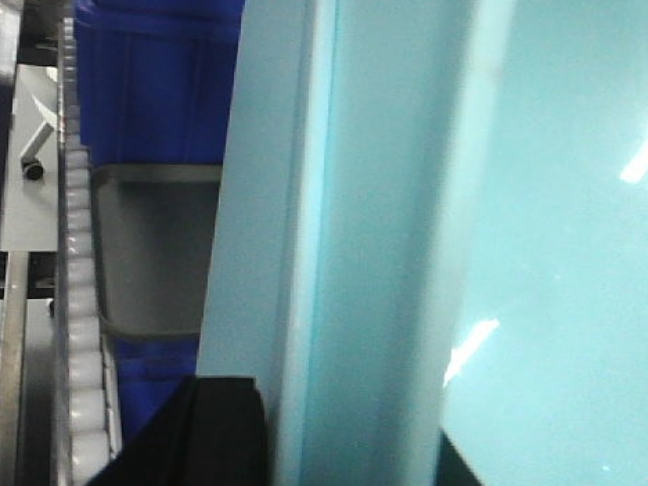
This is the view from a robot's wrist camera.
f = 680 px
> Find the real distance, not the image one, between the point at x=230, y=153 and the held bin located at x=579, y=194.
Taking depth into account, the point at x=230, y=153 and the held bin located at x=579, y=194 are 4.3 inches apart.
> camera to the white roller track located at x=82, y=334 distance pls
The range from the camera to the white roller track located at x=82, y=334 is 20.3 inches.
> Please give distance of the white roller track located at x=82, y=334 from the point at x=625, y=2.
A string stretched from the white roller track located at x=82, y=334 to the point at x=625, y=2 would measure 17.1 inches.
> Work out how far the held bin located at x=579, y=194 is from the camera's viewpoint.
The held bin located at x=579, y=194 sits 7.9 inches from the camera.
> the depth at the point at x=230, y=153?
The point at x=230, y=153 sits 8.9 inches from the camera.
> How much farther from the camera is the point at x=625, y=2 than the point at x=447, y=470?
The front-to-back separation from the point at x=447, y=470 back to the point at x=625, y=2 is 4.8 inches.
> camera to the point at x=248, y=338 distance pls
Relative to the camera, the point at x=248, y=338 sits at a depth of 5.8 inches.
